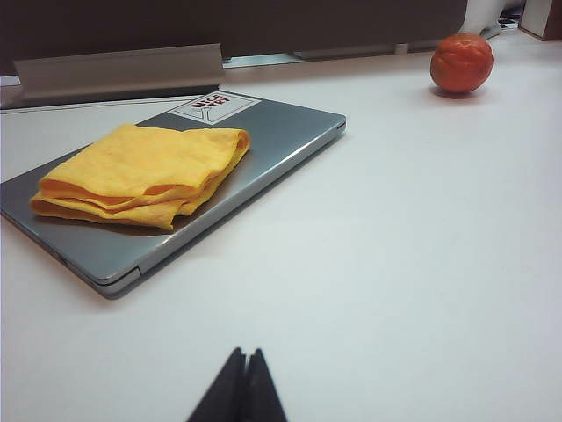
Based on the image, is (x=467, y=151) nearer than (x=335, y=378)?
No

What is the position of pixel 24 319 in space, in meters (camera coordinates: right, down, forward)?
(-0.183, 0.077, 0.281)

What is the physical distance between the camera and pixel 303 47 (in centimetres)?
72.8

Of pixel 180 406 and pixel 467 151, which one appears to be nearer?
pixel 180 406

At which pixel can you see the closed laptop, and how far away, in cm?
(282,132), 45.5 cm

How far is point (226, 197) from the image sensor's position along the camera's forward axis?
1.150ft

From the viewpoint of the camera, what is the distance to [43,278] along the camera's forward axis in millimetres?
315

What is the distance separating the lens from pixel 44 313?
28.4cm

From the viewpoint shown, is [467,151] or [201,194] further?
[467,151]

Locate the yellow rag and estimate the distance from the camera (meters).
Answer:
(145,173), 0.347 meters

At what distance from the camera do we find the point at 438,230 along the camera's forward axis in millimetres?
324

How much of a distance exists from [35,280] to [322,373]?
0.773ft

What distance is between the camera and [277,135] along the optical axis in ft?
1.466

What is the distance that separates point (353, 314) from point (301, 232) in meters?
0.093

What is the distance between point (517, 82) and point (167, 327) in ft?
1.916

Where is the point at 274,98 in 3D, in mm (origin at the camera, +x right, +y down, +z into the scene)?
(-17, -167, 602)

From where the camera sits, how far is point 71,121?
0.586m

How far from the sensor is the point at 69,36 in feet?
2.308

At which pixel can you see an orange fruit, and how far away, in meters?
(462,63), 0.520 meters

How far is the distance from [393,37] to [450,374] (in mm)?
649
